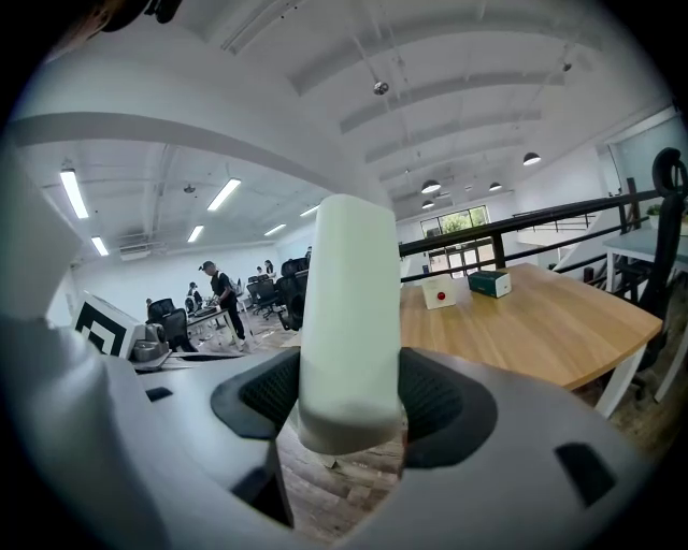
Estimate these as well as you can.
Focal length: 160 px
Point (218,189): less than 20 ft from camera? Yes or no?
Yes
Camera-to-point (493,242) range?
About 2.6 ft
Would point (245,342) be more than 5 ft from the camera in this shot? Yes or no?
Yes
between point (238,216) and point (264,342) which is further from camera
Point (238,216)
